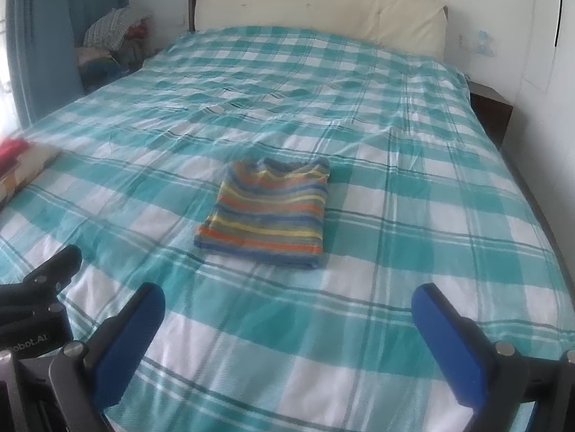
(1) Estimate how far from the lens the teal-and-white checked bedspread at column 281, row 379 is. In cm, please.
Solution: Approximately 27.4cm.
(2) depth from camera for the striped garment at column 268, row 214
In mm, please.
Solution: Approximately 463mm.
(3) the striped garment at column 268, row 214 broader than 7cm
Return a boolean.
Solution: True
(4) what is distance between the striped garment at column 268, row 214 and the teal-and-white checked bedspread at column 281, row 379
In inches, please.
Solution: Approximately 10.1in.
